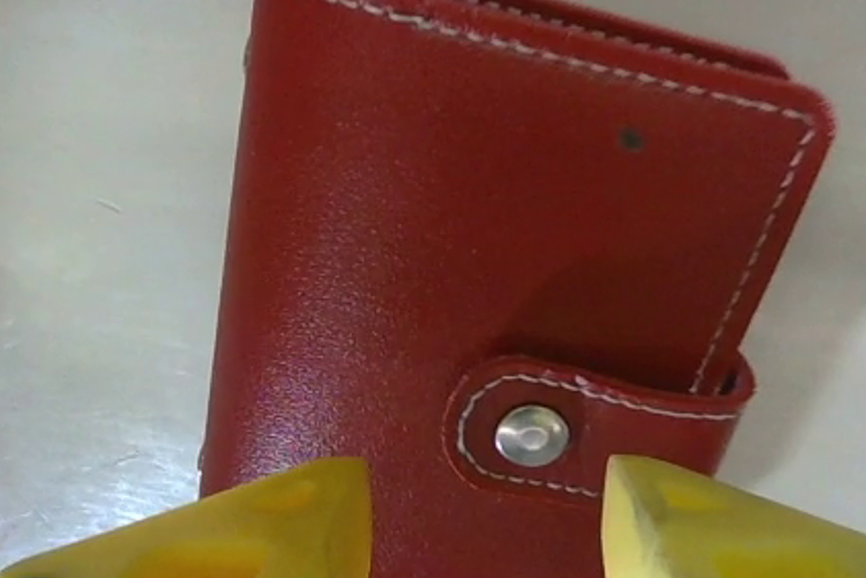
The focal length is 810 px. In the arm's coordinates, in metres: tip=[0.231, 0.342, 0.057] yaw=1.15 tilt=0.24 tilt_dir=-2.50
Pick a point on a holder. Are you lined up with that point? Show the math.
Holder: at (482, 233)
Where the gripper would land: (511, 427)
Error right in the image ≈ -0.004 m
Error up in the image ≈ 0.027 m
Image right, in the arm's axes = (cos(yaw), sin(yaw)) = (cos(1.15), sin(1.15)) = (0.408, 0.913)
Image up, in the arm's axes = (-sin(yaw), cos(yaw)) = (-0.913, 0.408)
Move = error right * image right + error up * image up = -0.004 * (0.408, 0.913) + 0.027 * (-0.913, 0.408) = (-0.026, 0.007) m
Target = tip + move = (0.231, 0.342) + (-0.026, 0.007) = (0.205, 0.349) m
Length of the move = sqrt((-0.026)^2 + 0.007^2) = 0.027 m
Lined up (within 0.02 m)? 0.027 >= 0.02, so no
